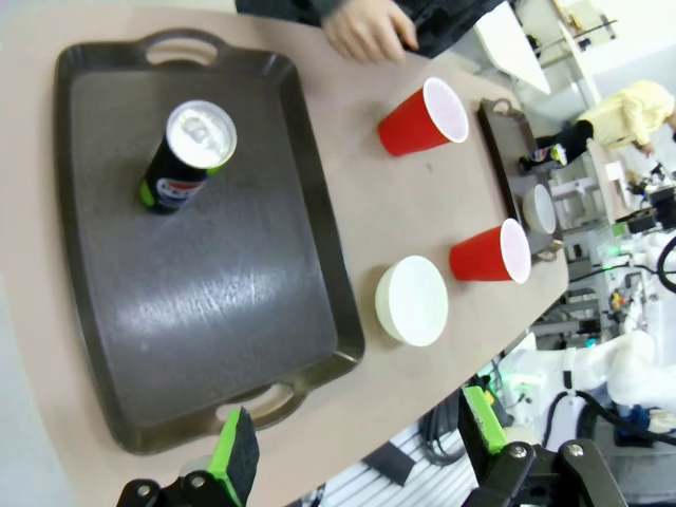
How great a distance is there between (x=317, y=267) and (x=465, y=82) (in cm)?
61.9

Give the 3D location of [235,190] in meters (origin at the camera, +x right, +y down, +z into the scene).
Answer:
(-0.106, -0.071, 0.384)

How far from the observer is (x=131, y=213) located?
31.4cm

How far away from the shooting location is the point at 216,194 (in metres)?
0.371

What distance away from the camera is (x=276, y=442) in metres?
0.366

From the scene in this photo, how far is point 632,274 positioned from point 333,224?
96.40 inches

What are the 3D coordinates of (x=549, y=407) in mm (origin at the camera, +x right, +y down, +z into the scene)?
(582, 406, 887)

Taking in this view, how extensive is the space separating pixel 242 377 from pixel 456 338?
0.364 meters

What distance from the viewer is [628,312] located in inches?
69.34

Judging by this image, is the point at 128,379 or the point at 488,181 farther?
the point at 488,181

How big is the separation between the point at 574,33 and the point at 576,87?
0.826 m

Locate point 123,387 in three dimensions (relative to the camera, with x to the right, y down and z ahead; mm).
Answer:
(-186, 111, 284)

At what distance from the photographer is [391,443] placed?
632 millimetres

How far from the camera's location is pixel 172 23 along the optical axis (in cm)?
36.0

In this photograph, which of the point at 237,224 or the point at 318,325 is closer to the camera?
the point at 237,224

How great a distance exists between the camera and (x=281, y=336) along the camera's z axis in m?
0.392

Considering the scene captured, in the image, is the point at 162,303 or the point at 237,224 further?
the point at 237,224

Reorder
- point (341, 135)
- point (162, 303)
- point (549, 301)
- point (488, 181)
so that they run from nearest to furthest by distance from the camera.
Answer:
1. point (162, 303)
2. point (341, 135)
3. point (488, 181)
4. point (549, 301)

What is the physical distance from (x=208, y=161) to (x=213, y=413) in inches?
8.98

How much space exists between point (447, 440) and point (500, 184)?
0.572m

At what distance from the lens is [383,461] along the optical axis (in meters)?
0.616

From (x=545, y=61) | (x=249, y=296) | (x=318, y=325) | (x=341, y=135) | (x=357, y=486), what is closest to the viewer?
(x=249, y=296)

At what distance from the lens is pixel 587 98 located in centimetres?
277.3
